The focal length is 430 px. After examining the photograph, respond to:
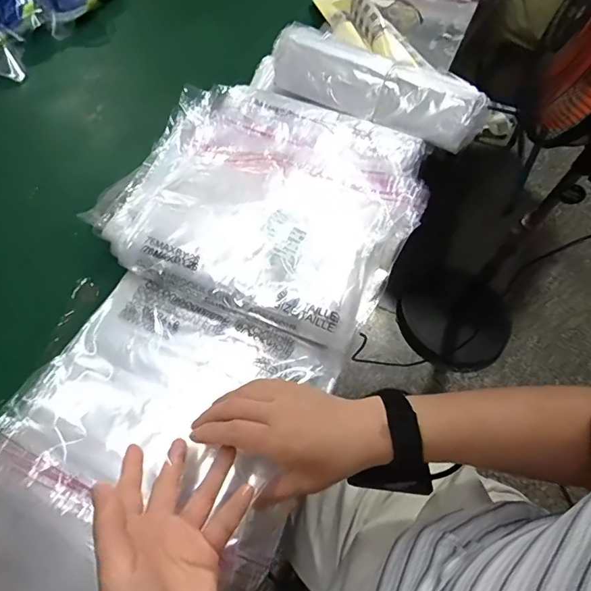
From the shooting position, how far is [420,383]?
3.993 feet

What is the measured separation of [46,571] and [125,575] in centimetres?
15.6

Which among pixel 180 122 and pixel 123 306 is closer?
pixel 123 306

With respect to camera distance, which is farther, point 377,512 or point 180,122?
point 180,122

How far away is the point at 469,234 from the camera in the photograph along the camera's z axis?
4.458 ft

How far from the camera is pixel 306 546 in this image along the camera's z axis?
51.6 cm

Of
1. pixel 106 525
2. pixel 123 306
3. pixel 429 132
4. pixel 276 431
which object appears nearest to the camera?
pixel 106 525

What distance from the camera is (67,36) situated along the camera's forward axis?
730 mm

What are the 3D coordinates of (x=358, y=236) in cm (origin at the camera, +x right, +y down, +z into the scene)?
(6.7, -6.4, 45.8)

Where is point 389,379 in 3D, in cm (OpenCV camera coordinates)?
(25.9, 23.1, 119.5)

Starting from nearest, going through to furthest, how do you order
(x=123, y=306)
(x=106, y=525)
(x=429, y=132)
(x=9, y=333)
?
(x=106, y=525) → (x=123, y=306) → (x=429, y=132) → (x=9, y=333)

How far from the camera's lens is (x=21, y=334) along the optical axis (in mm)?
634

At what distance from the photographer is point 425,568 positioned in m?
0.373

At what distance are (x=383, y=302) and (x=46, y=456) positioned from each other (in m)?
1.097

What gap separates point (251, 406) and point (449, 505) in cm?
22.6

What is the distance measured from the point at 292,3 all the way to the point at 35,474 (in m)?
0.895

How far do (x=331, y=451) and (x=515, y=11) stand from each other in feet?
4.037

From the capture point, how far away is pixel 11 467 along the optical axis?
37.7cm

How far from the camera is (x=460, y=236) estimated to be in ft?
4.517

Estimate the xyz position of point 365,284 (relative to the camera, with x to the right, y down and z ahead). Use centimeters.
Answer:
(7.3, -1.1, 45.1)

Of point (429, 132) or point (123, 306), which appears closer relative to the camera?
point (123, 306)

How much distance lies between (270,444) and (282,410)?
0.098 ft

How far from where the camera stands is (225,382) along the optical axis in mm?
427
